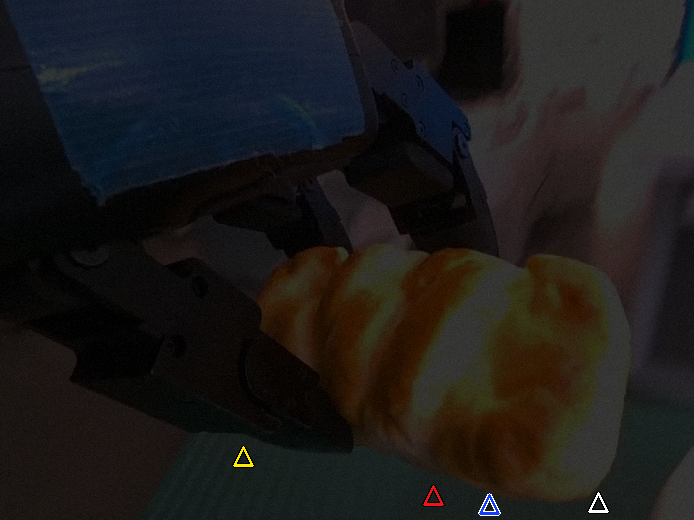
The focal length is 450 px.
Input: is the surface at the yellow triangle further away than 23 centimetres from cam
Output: Yes.
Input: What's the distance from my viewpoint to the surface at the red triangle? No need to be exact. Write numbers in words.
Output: Twenty-five centimetres.
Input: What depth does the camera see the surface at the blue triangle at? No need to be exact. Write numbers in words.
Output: Twenty-four centimetres.
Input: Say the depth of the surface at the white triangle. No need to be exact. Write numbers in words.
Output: Twenty-four centimetres.
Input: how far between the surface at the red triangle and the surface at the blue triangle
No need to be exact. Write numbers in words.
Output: Three centimetres.
